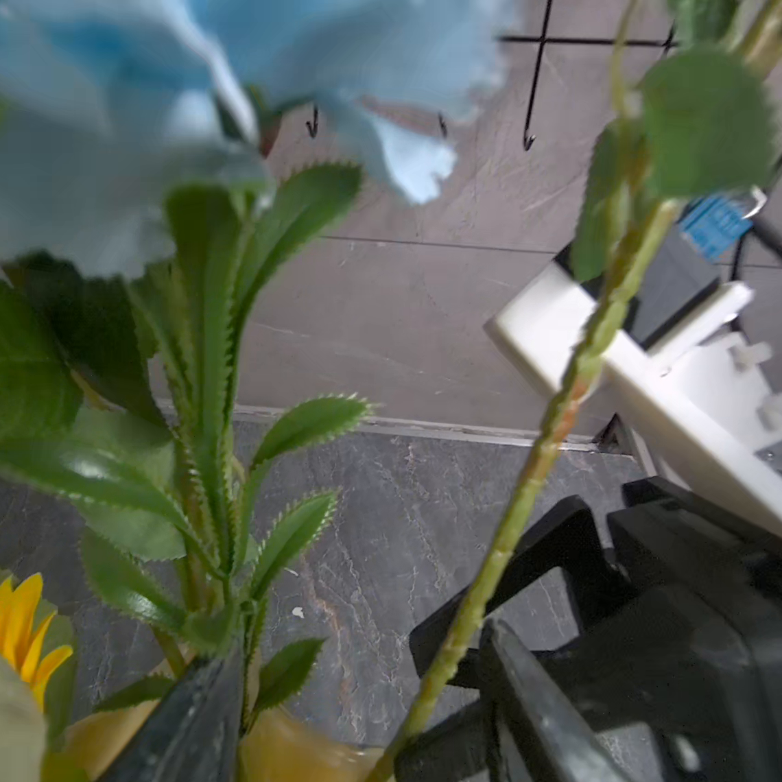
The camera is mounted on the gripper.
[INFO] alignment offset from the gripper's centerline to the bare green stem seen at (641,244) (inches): 2.0 right / 2.9 up
